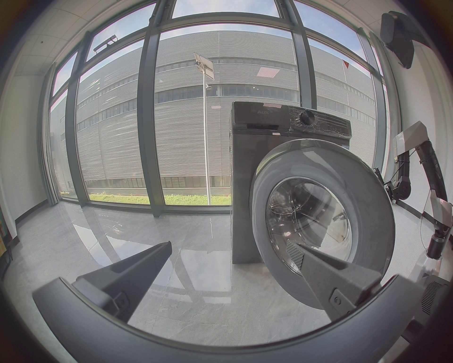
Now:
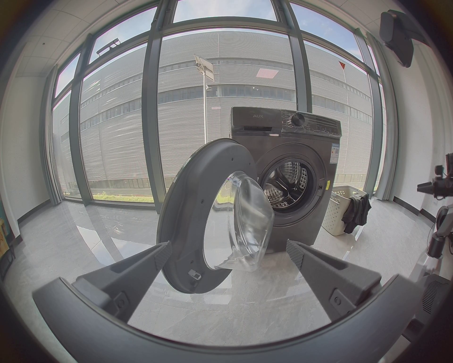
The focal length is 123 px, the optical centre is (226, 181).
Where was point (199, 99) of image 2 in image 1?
[198, 99]
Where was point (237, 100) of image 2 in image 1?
[237, 99]
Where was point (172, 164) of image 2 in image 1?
[170, 165]
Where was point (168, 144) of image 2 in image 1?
[167, 144]
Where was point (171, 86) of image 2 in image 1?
[171, 86]
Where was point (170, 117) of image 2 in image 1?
[169, 117]
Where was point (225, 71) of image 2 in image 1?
[226, 68]
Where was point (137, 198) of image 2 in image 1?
[136, 198]
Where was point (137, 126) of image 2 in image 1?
[134, 125]
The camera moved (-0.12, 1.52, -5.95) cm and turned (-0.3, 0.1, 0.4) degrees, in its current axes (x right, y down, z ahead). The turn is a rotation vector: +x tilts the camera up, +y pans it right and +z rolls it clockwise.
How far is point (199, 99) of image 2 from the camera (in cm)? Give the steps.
Same point in image 1: (198, 99)
Lens distortion: too large to triangulate
Depth: about 98.3 cm
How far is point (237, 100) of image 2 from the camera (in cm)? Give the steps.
Same point in image 1: (237, 99)
Lens distortion: too large to triangulate
Depth: about 98.4 cm
